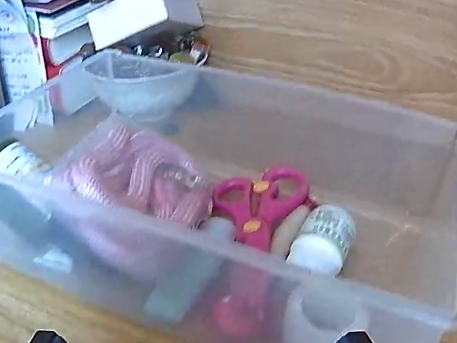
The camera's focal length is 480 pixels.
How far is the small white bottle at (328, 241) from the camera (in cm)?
25.8
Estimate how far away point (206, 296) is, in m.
0.197
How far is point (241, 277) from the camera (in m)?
0.178
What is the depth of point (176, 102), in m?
0.338
